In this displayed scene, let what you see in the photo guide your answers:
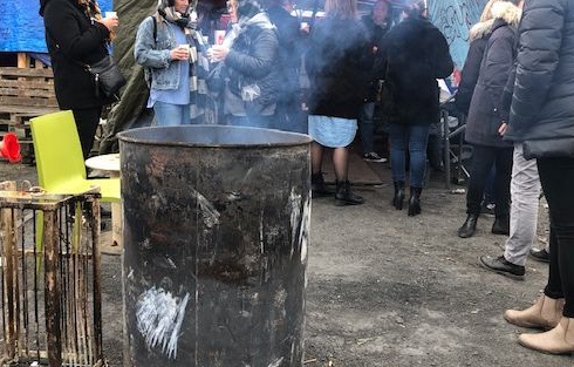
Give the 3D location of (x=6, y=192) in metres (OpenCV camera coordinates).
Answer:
(-1.18, 0.04, 2.54)

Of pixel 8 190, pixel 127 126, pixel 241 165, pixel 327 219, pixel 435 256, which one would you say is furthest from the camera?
pixel 127 126

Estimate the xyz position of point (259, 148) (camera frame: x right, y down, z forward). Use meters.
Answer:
(-0.10, -0.12, 2.11)

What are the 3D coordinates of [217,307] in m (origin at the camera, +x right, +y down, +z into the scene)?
(-0.25, 0.45, 2.18)

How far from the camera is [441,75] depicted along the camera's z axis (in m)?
5.64

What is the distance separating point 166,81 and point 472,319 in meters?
3.15

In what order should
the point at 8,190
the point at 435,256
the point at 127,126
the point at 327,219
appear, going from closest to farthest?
the point at 8,190 → the point at 435,256 → the point at 327,219 → the point at 127,126

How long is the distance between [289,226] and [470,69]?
3.58m

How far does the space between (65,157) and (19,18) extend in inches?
242

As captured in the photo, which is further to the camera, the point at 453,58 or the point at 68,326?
the point at 453,58

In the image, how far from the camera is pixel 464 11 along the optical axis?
24.4 ft

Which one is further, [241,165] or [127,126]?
[127,126]

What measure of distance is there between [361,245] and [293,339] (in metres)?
2.44

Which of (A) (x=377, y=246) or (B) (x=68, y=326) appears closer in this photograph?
(B) (x=68, y=326)

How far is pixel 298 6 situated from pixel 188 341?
7.10 metres

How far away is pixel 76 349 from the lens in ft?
9.10

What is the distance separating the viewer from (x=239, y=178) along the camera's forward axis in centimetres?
210

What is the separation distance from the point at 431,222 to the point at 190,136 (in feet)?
10.5

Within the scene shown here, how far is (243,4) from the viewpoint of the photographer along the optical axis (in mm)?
5444

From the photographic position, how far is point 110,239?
4.64 m

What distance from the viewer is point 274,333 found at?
228cm

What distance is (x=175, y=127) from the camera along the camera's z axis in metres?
2.76

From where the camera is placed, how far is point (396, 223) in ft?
17.9
